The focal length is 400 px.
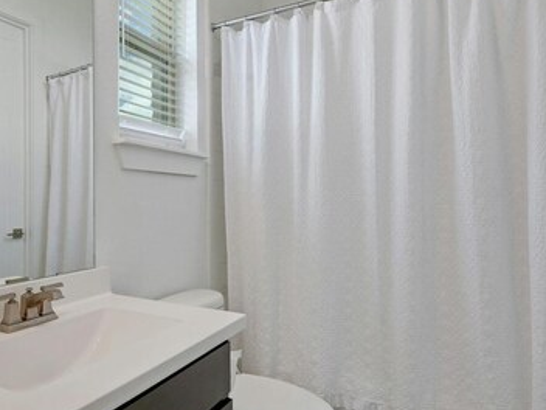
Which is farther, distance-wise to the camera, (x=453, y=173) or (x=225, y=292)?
(x=225, y=292)

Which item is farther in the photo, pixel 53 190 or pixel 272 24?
pixel 272 24

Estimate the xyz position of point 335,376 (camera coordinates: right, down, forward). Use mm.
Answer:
(243, 731, 1796)

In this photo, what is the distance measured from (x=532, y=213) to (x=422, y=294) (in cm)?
45

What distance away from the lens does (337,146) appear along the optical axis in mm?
1800

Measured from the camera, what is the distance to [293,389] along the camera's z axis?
1.48 meters

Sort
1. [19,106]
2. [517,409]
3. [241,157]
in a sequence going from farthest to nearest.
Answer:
[241,157] → [517,409] → [19,106]

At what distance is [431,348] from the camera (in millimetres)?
1688

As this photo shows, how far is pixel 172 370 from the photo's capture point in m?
0.73

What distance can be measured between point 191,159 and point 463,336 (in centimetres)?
124

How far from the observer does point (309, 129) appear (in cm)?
184

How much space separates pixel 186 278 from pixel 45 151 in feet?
2.91

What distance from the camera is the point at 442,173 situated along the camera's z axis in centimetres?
170

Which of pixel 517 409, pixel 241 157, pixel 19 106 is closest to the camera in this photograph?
pixel 19 106

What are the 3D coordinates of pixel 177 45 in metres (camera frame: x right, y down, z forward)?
(-0.45, -0.73, 1.78)

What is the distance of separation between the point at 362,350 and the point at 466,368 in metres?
0.35

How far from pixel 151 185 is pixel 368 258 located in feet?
3.03

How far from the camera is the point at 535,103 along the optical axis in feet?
5.13

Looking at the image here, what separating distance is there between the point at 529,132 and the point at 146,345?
1.45 meters

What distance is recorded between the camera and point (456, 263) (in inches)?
65.4

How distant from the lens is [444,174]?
1701mm

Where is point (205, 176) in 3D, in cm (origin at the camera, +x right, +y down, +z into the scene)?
(-34, -14, 189)
